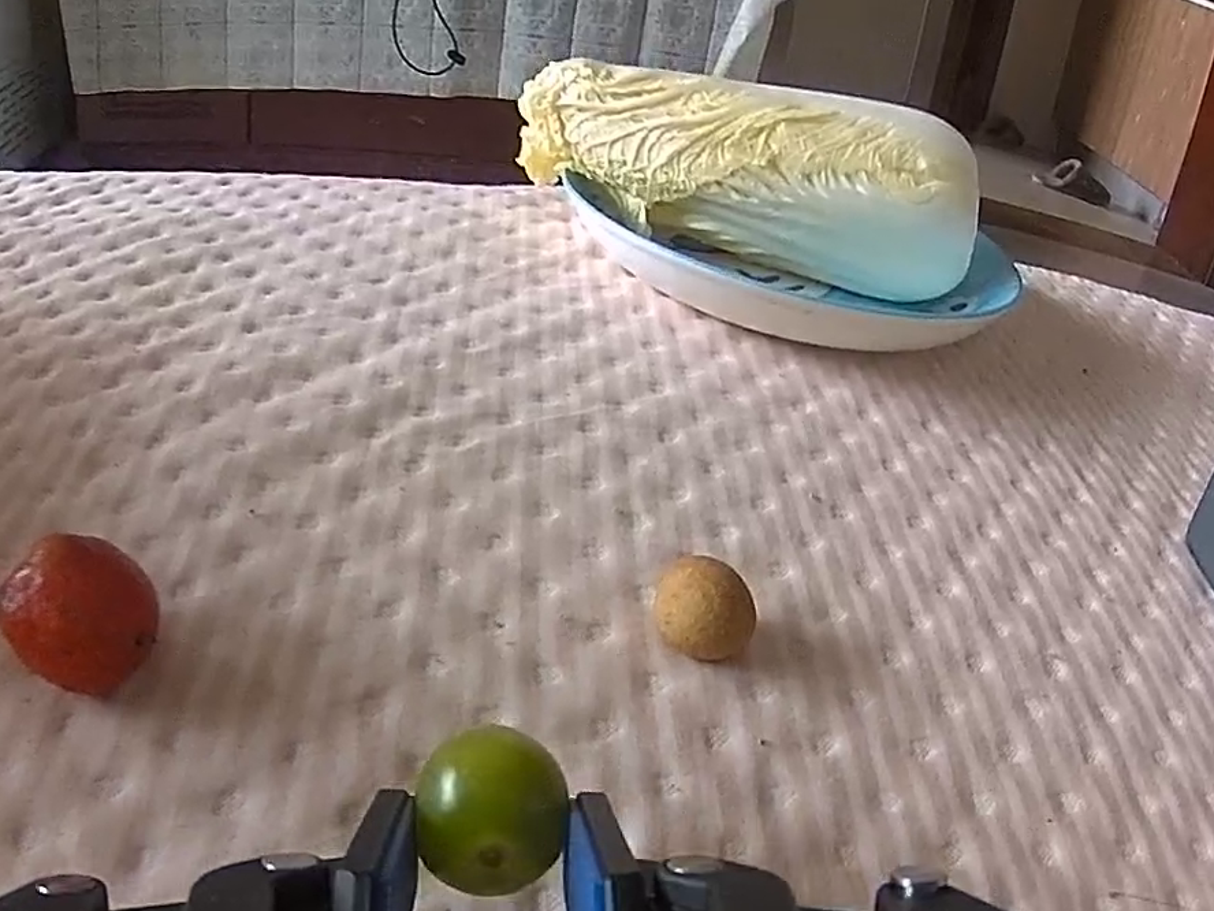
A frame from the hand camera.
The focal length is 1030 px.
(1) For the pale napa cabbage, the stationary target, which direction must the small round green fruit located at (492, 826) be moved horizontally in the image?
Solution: right
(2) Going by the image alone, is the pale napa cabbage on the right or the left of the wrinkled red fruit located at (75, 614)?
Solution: right
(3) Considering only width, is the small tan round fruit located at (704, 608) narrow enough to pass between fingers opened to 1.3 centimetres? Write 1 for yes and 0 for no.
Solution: 0
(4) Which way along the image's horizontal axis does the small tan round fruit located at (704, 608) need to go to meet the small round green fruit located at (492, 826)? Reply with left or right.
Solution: left
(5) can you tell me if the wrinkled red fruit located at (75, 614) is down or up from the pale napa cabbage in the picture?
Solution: down
